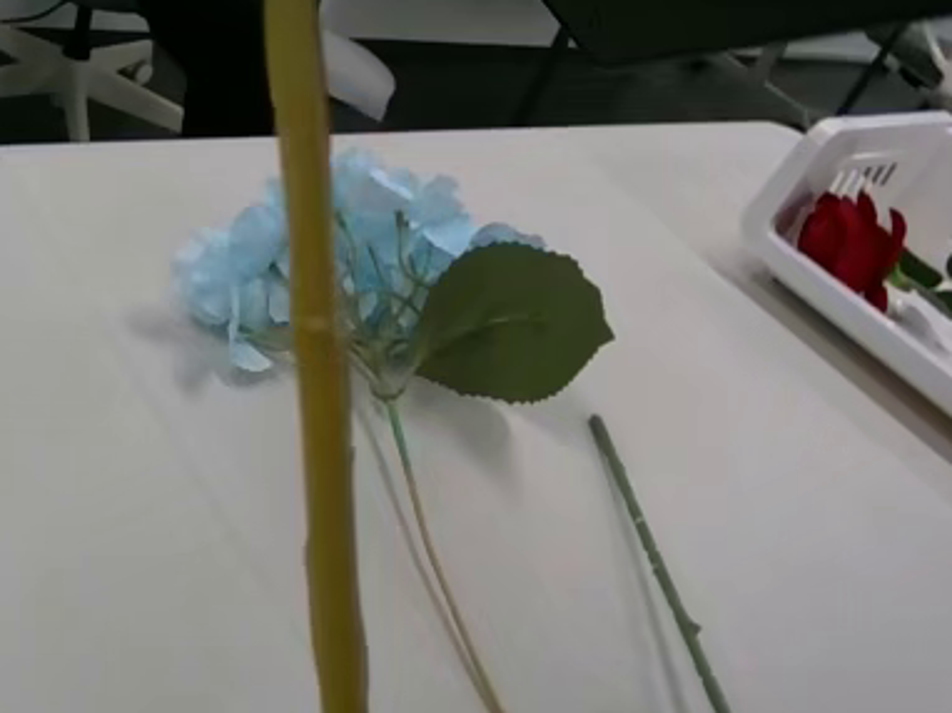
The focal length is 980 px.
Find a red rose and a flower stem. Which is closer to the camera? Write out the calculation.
Red rose: at (853, 245), depth ≈ 68.1 cm
Flower stem: at (691, 631), depth ≈ 41.9 cm
Comparison: 41.9 < 68.1
Closer to the camera: flower stem
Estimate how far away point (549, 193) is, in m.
0.723
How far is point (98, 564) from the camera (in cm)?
34.8
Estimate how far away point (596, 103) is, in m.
3.090
